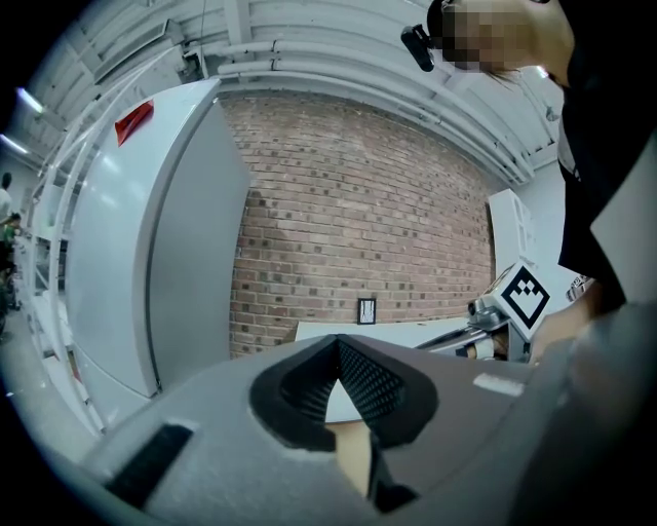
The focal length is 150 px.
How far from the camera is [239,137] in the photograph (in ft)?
2.64

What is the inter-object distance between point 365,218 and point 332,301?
53.2 centimetres

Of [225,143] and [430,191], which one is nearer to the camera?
[225,143]

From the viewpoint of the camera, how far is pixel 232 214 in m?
0.61

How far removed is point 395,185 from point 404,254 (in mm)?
486

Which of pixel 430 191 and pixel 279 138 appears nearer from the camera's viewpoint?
pixel 279 138

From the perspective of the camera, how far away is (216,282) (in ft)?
1.76

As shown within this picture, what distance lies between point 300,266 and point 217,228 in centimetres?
44.3

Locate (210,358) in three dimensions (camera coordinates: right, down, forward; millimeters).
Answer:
(-485, 394, 468)

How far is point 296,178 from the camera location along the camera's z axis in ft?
2.80

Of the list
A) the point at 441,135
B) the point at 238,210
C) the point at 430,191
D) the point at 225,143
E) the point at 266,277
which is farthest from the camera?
the point at 441,135

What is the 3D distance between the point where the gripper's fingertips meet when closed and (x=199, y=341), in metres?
0.61

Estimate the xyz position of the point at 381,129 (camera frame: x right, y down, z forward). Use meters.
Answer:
(0.406, -1.063, 1.005)

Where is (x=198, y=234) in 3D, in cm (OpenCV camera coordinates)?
(-42.1, -8.2, 40.0)

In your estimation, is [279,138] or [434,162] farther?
[434,162]

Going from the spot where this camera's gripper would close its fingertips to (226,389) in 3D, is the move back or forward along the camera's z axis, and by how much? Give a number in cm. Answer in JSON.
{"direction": "back", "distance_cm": 6.7}

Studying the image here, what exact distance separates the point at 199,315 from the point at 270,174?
2.711 ft

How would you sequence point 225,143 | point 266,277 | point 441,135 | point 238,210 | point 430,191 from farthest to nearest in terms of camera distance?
point 441,135 > point 430,191 > point 266,277 > point 238,210 > point 225,143

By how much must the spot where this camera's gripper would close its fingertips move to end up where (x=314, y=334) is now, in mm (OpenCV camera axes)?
(-84, 281, 547)

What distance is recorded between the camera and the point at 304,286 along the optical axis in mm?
819

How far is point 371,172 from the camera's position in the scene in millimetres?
947

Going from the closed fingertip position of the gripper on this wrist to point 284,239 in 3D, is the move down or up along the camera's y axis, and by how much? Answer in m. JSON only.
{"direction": "up", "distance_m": 0.166}

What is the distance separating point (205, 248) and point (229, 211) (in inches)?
8.49

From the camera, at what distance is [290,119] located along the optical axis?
87.8 centimetres

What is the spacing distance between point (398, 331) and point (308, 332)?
1.549ft

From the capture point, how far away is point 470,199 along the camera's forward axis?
113.4 cm

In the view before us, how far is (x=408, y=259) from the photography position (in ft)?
3.10
